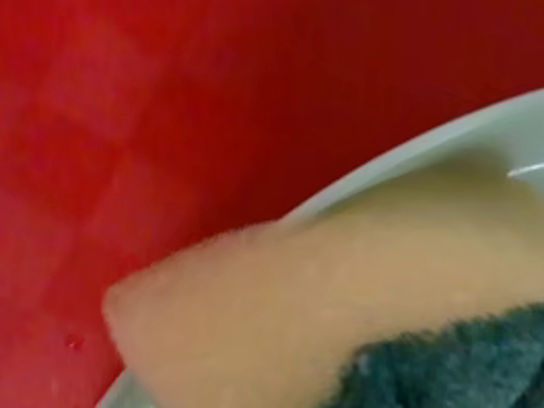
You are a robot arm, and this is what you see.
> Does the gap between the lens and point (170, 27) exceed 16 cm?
No
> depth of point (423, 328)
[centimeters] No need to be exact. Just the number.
8
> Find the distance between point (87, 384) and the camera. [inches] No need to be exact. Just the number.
4
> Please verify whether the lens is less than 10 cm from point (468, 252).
Yes
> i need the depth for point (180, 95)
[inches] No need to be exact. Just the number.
4
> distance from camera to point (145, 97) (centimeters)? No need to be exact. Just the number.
9
